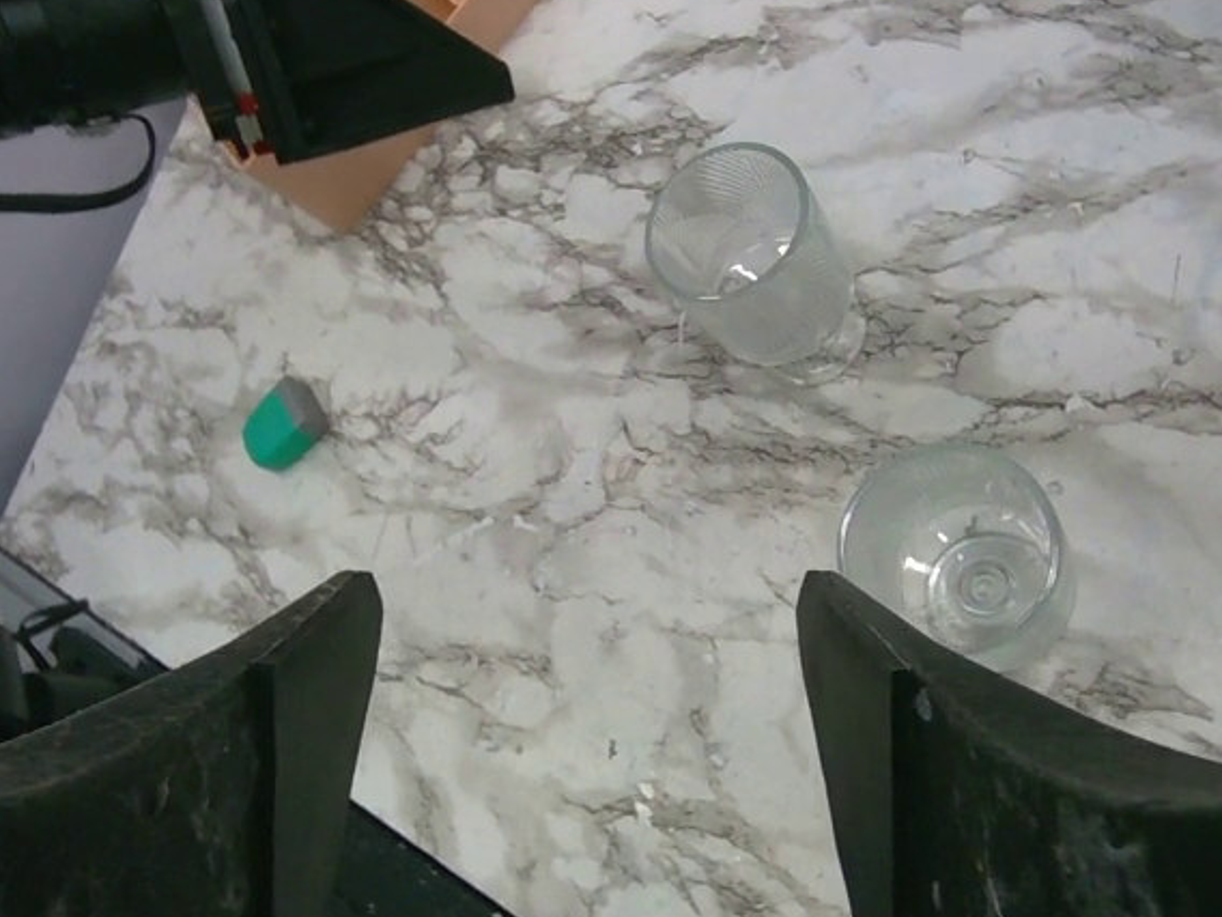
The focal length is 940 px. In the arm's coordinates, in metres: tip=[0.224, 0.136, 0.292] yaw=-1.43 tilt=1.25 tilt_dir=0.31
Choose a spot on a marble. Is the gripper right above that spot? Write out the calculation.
Marble: at (1046, 113)
Where the gripper would land: (927, 716)
Error right in the picture ~ 0.084 m
Error up in the picture ~ 0.265 m
Picture right, in the arm's axes = (cos(yaw), sin(yaw)) = (cos(-1.43), sin(-1.43)) = (0.140, -0.990)
Picture up, in the arm's axes = (-sin(yaw), cos(yaw)) = (0.990, 0.140)
Move = error right * picture right + error up * picture up = 0.084 * (0.140, -0.990) + 0.265 * (0.990, 0.140) = (0.274, -0.046) m
Goal = tip + move = (0.224, 0.136) + (0.274, -0.046) = (0.498, 0.090) m
Distance to move = sqrt(0.274**2 + (-0.046)**2) = 0.278 m
Lined up (within 0.02 m)? 0.278 >= 0.02, so no
